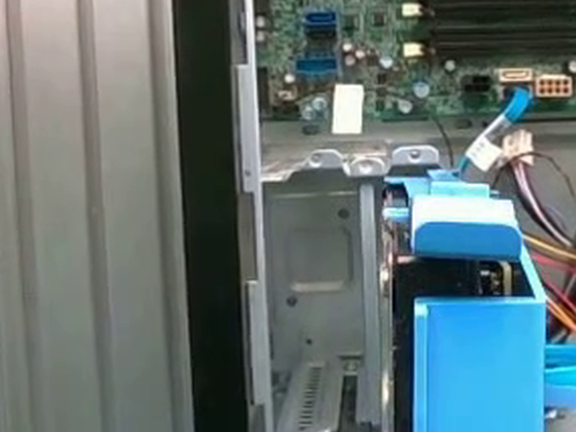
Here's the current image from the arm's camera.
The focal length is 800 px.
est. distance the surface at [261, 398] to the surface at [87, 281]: 20.7 cm
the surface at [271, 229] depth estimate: 45.1 cm
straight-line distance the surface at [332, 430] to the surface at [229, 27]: 17.7 cm
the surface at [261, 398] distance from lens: 29.4 cm
